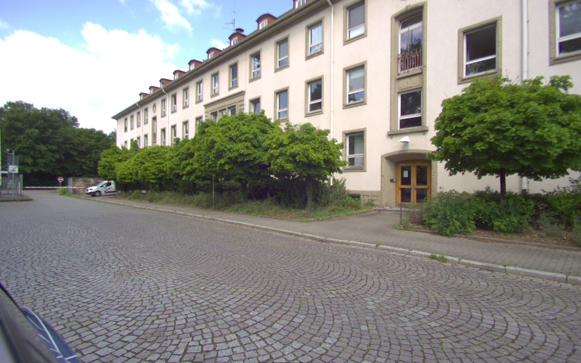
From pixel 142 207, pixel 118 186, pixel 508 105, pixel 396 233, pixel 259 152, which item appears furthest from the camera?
pixel 118 186

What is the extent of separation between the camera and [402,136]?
14.4 m

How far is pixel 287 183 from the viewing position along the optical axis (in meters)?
14.8

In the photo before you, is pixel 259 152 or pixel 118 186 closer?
pixel 259 152

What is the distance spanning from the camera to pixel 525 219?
8.10 m

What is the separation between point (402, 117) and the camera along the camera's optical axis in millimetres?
14634

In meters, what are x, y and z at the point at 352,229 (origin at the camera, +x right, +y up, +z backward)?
(2.20, -1.58, -9.94)

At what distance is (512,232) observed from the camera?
8.09 m

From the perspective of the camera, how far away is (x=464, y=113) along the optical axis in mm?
8166

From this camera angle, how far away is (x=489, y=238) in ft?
26.1

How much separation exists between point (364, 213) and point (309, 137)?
4.43 metres

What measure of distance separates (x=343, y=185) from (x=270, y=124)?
5162mm

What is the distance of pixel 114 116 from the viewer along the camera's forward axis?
158 ft

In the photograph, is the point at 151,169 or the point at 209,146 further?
the point at 151,169

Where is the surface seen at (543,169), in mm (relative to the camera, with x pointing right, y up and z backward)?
(7509, 305, -8810)

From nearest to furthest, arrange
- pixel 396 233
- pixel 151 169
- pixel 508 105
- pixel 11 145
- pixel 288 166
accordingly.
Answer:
pixel 508 105
pixel 396 233
pixel 288 166
pixel 151 169
pixel 11 145

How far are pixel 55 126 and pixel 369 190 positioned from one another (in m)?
86.4

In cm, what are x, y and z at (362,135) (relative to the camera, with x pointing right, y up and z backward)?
(425, 244, -1671)

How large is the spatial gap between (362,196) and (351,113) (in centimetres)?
439

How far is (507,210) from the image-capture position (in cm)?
841

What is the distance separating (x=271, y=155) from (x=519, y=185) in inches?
373

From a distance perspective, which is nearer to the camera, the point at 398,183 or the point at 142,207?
the point at 398,183

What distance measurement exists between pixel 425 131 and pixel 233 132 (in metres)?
8.98
